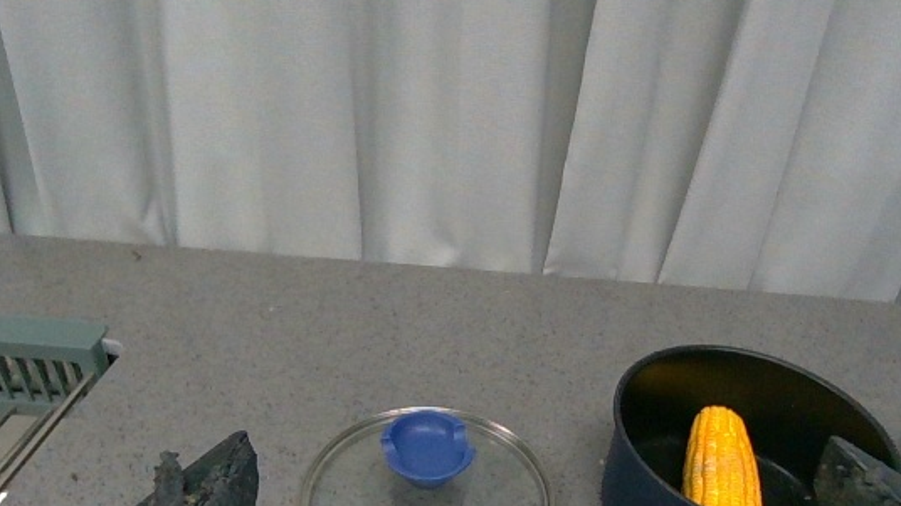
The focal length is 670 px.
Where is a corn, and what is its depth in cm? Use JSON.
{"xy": [718, 468], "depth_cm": 42.3}
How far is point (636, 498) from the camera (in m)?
0.40
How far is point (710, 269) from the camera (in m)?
0.72
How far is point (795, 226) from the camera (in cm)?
69.7
